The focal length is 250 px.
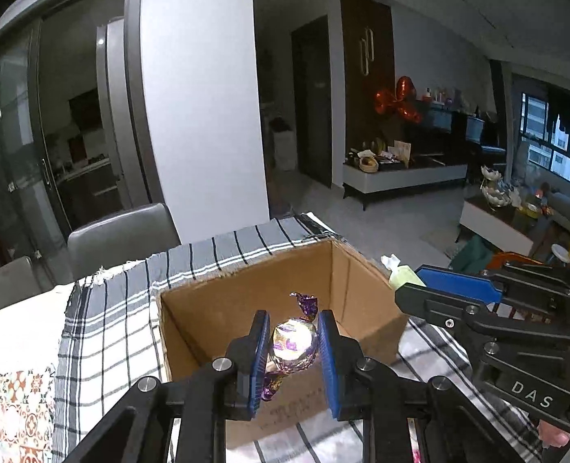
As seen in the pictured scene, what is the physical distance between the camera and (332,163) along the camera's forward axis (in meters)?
2.78

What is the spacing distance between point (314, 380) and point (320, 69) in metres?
3.00

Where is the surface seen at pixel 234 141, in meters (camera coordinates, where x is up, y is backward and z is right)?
(0.491, -1.287, -0.275)

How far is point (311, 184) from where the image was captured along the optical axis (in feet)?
10.18

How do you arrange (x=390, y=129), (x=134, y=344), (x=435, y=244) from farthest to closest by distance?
(x=390, y=129)
(x=435, y=244)
(x=134, y=344)

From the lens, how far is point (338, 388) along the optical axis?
0.07m

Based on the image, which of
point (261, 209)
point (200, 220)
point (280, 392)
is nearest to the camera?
point (280, 392)

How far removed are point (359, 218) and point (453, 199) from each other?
1503mm

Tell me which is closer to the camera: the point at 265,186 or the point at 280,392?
the point at 280,392

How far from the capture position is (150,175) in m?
1.18

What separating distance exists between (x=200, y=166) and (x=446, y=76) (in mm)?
3317

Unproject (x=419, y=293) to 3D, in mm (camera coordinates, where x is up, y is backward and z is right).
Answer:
(-31, -115, 70)

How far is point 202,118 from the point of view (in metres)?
1.16

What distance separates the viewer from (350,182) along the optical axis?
2466 millimetres

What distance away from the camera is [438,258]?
1658 millimetres

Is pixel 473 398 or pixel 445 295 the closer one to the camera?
pixel 445 295

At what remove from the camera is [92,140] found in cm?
254.2

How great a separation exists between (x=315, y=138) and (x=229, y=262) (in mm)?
2765

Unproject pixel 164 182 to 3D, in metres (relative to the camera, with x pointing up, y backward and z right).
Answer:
(0.277, -1.228, -0.650)

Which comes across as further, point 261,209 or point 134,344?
point 261,209

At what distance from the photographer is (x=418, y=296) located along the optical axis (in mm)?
115

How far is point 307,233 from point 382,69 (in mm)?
2424

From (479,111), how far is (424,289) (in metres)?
4.39
